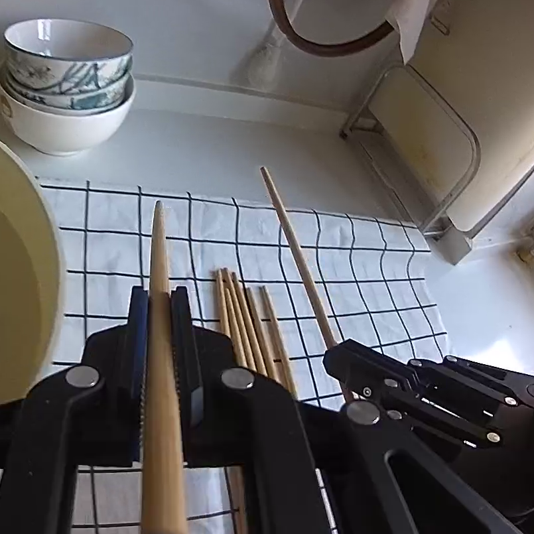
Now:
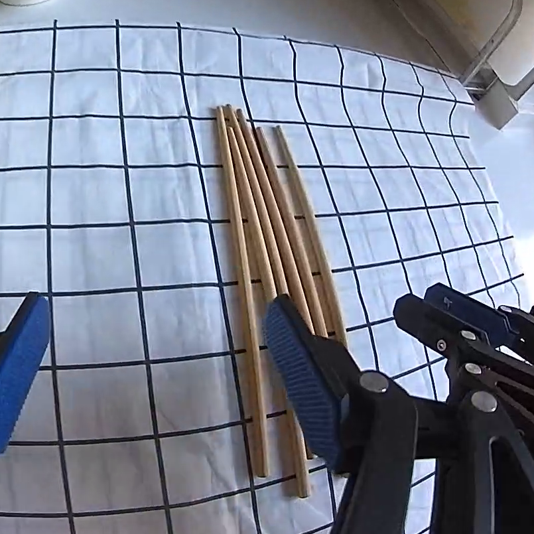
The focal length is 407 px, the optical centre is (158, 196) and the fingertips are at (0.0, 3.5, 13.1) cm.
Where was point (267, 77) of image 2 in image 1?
[256, 242]
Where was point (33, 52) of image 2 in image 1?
[69, 209]
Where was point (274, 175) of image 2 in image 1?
[259, 327]
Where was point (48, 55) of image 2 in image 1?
[82, 214]
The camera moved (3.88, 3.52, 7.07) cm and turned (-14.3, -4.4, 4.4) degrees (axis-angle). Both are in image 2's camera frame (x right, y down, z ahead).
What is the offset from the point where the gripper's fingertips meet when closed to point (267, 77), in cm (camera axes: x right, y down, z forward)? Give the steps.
In image 1: (256, 242)
Lens distortion: too large to triangulate
Depth ~ 30.5 cm
Right of the camera ~ 8.6 cm
Down from the camera ~ -9.4 cm
From the fingertips = (right, down, depth) - fingertips = (8.6, -9.4, 30.5) - (0.0, 3.5, 13.1) = (8.6, -12.9, 17.4) cm
Between the fingers? no
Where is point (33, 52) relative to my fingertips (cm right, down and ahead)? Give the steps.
In image 1: (69, 209)
Lens distortion: too large to triangulate
Depth ~ 27.6 cm
Right of the camera ~ -9.2 cm
Down from the camera ~ -10.6 cm
From the fingertips = (right, down, depth) - fingertips = (-9.2, -10.6, 27.6) - (0.0, 3.5, 13.1) = (-9.2, -14.1, 14.5) cm
Between the fingers? no
